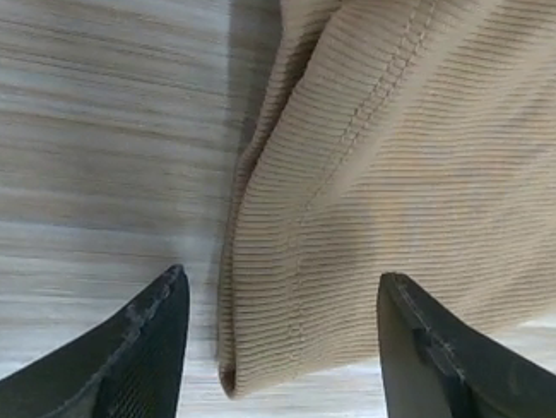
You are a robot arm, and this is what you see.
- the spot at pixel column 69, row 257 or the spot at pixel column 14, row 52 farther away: spot at pixel column 69, row 257
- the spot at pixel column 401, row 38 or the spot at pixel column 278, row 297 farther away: spot at pixel column 278, row 297
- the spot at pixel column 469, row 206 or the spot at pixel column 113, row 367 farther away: spot at pixel column 469, row 206
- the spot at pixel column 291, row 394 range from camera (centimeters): 18.2
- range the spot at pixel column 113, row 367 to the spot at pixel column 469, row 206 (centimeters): 10.9
